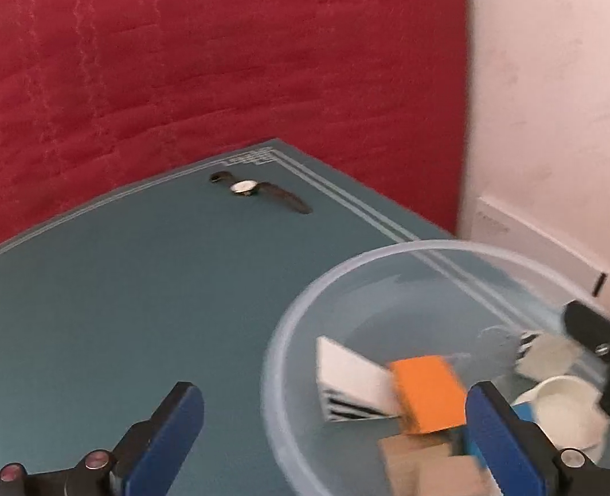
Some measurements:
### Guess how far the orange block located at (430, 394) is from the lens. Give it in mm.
It's about 148 millimetres away.

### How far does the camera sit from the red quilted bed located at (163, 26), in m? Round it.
Somewhere near 0.44 metres.

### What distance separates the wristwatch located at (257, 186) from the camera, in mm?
Estimated at 418 millimetres.

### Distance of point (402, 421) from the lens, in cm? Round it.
Close to 16 centimetres.

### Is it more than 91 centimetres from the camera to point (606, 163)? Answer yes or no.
no

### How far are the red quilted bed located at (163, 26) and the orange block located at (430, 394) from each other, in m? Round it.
0.57 metres or so.

